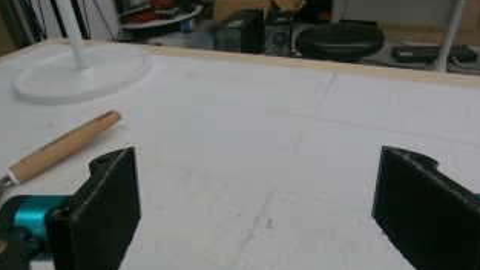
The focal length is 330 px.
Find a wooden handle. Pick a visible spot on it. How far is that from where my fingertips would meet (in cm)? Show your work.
Where the fingertips would meet: at (248, 174), depth ~ 11.2 cm
Wooden handle: at (51, 154), depth ~ 32.5 cm
Forward = object depth - fingertip depth = 32.5 - 11.2 = 21.3 cm
Right of the fingertips ~ -17.6 cm
Down from the fingertips ~ -0.7 cm
Distance = sqrt(forward**2 + right**2 + down**2) = sqrt(21.3**2 + (-17.6)**2 + (-0.7)**2) = 27.6 cm
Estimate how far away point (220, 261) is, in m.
0.23
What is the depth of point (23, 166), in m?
0.31
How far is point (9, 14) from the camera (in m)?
1.91
